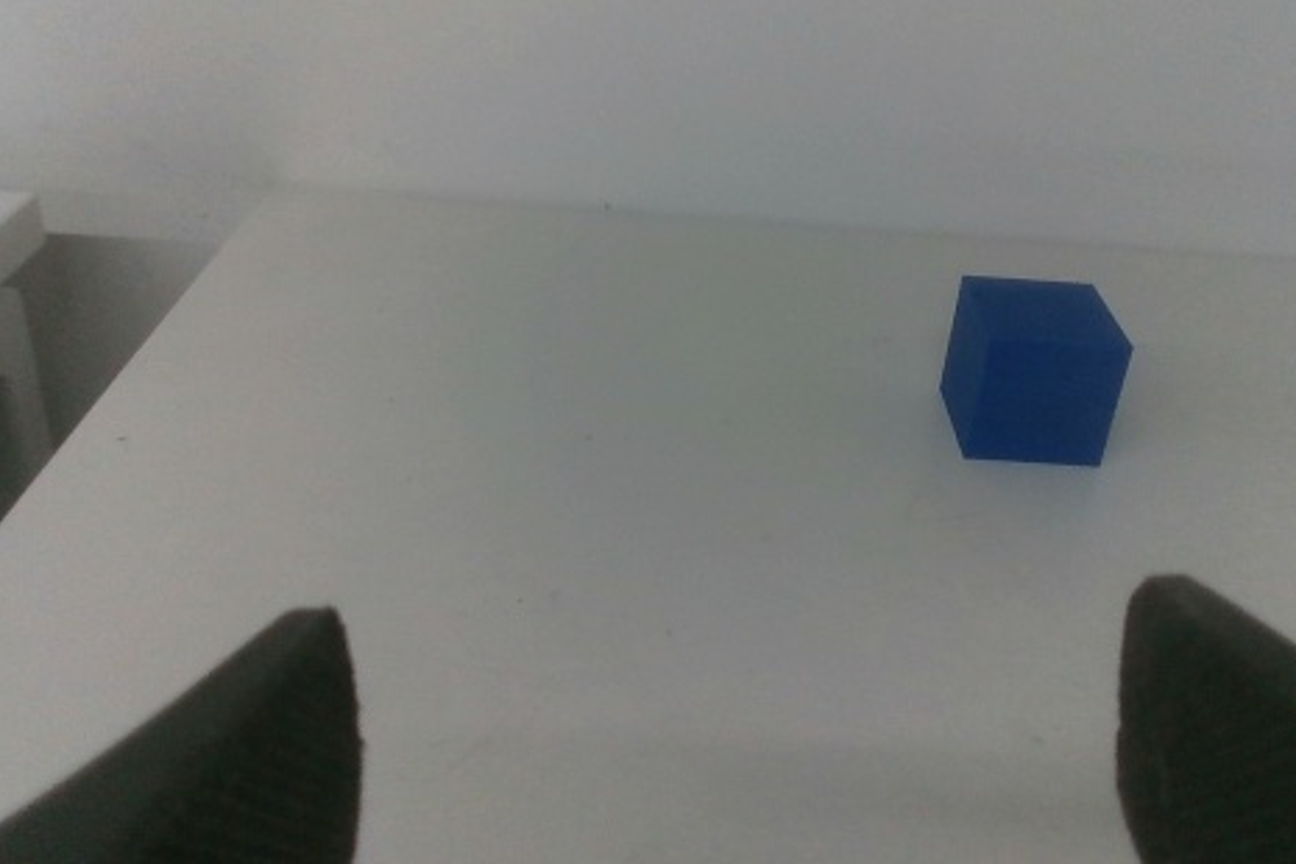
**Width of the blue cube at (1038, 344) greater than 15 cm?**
Nope.

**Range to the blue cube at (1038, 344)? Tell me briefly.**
The blue cube at (1038, 344) appears at a camera distance of 43.7 cm.

